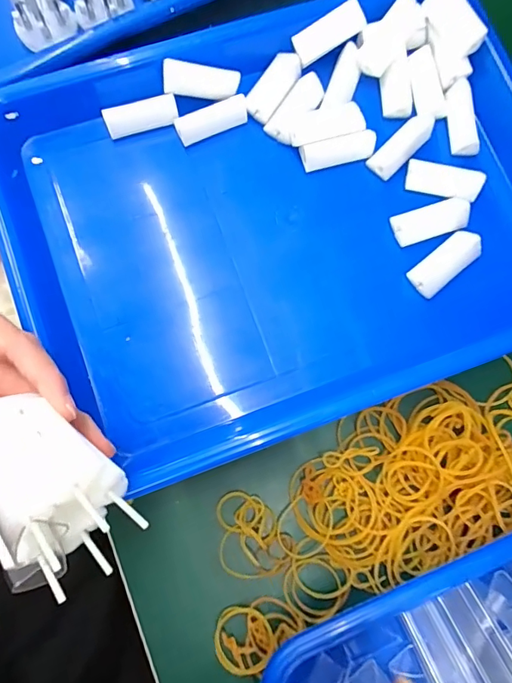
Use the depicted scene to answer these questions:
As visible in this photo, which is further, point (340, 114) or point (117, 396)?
point (340, 114)

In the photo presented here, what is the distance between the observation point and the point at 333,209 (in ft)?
0.94

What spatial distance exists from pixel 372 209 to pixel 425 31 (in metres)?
0.13

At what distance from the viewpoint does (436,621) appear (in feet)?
0.81

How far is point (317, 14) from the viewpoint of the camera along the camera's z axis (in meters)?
0.29

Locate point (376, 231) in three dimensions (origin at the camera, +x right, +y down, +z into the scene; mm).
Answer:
(76, -69, 283)

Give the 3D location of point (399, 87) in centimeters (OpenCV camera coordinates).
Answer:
(9.4, -16.6, 29.2)

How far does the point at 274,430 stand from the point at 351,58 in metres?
0.25

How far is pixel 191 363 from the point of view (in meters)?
0.26

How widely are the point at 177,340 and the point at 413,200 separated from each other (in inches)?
6.81

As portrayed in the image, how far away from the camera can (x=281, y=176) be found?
29.0 cm

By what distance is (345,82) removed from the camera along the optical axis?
0.964 ft

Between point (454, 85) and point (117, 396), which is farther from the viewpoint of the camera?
point (454, 85)

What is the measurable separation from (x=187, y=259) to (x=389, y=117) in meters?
0.16

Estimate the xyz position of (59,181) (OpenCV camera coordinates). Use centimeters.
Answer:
(-12.6, -10.2, 28.6)

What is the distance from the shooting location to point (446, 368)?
248 millimetres

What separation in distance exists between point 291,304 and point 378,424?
90mm

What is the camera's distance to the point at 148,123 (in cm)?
28.8

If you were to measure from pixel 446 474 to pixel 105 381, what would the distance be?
200mm

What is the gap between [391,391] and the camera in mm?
245

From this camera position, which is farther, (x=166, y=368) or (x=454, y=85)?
(x=454, y=85)
